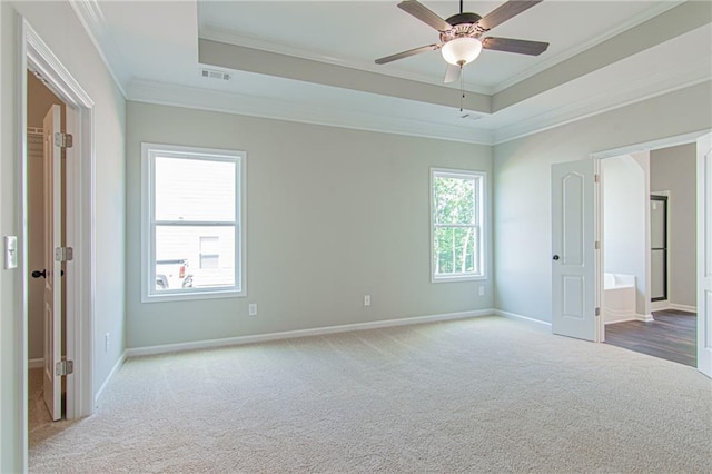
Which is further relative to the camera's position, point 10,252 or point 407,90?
point 407,90

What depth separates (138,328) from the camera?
4.03m

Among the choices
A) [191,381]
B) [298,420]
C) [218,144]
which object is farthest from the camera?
[218,144]

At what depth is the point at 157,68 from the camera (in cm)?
369

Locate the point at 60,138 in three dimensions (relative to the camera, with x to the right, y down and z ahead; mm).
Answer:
(-2042, -681, 2637)

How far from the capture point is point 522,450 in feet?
7.36

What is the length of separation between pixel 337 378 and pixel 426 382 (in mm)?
777

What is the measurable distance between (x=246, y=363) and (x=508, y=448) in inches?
98.9

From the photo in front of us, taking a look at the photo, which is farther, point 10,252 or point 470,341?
point 470,341

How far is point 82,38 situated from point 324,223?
9.70 feet

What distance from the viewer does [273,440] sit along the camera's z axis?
237 centimetres

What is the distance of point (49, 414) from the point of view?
267 centimetres

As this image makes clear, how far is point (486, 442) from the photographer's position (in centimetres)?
233

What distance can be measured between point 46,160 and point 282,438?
2.64 meters

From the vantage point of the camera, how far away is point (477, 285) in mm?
5953

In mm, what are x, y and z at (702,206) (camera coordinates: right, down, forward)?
(3231, -285, 3557)

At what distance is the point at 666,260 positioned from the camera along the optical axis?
21.9 ft

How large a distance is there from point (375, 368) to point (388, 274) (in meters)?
1.85

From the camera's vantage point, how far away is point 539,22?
3477 millimetres

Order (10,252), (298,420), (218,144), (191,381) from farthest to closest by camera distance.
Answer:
(218,144) > (191,381) > (298,420) > (10,252)

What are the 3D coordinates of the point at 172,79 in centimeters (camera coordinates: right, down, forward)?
(-190, -163, 395)

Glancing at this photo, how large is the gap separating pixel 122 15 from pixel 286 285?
3.04 meters

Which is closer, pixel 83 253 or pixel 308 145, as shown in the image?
pixel 83 253
